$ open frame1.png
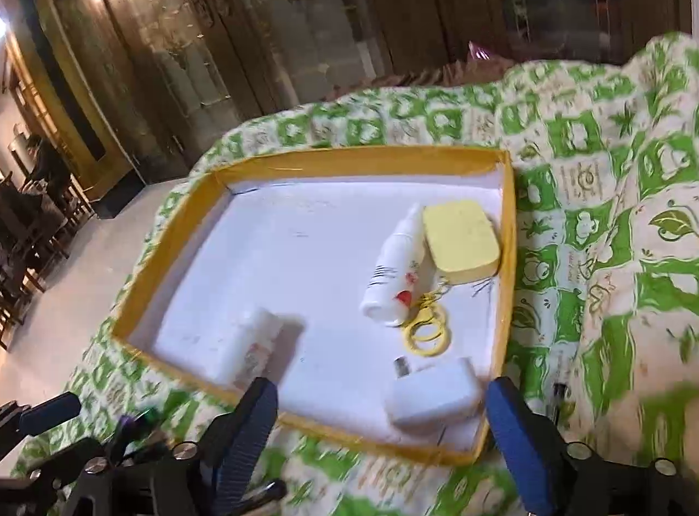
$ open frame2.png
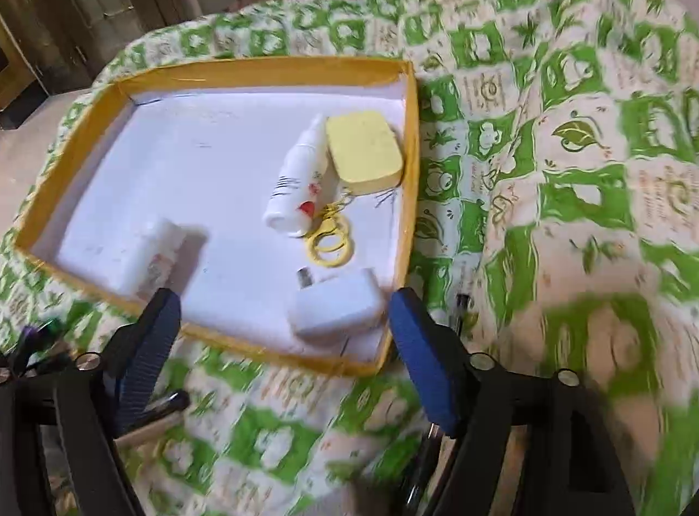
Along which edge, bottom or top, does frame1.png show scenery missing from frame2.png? Top.
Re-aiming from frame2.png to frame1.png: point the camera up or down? Up.
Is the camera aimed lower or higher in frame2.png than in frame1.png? Lower.
